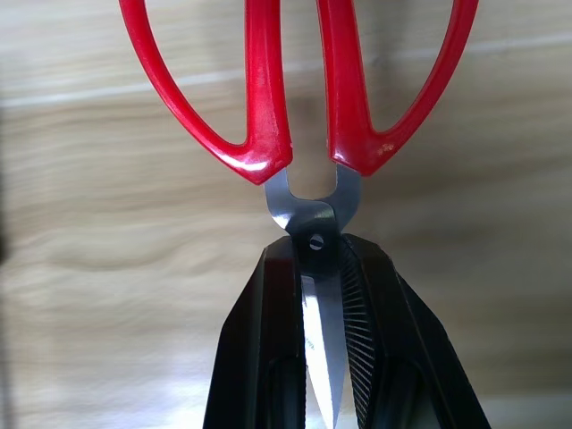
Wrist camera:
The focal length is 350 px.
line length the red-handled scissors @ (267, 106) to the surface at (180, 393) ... 11.7cm
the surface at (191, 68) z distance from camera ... 15.3cm
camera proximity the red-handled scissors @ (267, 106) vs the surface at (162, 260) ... the red-handled scissors @ (267, 106)
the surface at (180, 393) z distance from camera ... 13.8cm
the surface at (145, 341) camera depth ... 14.1cm
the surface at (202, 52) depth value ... 15.3cm
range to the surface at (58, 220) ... 14.8cm
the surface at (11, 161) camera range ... 15.0cm
